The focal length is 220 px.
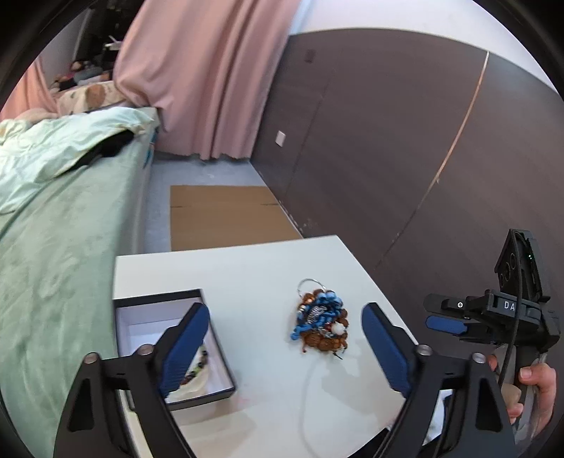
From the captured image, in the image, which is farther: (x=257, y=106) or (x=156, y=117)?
(x=257, y=106)

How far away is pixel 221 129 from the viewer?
54.84 inches

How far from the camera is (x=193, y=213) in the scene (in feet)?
3.573

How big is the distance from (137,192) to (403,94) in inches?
38.69

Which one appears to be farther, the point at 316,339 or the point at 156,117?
the point at 156,117

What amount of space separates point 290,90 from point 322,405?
1.553 meters

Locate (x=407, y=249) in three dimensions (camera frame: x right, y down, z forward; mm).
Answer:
(428, 14, 666)

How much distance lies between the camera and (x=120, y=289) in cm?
23.6

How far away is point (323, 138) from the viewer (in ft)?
3.216

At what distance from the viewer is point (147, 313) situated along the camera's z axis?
8.02 inches

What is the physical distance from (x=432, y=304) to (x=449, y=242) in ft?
1.688

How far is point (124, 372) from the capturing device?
0.052 meters

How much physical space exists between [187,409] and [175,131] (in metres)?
1.617

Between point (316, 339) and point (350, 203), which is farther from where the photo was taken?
point (350, 203)

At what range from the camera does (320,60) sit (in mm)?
886

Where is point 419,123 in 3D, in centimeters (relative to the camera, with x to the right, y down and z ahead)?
(46.4, -41.5, 54.9)

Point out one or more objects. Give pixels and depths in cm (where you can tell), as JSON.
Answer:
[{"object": "pink curtain", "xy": [197, 77], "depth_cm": 102.7}, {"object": "open black box", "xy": [211, 352], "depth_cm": 20.5}, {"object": "green cover", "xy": [63, 246]}, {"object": "beaded bracelet", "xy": [197, 369]}, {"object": "white table", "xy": [246, 267], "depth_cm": 34.5}, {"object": "dark panelled wall", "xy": [387, 140], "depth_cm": 67.9}]

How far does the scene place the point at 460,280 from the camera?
0.492 metres
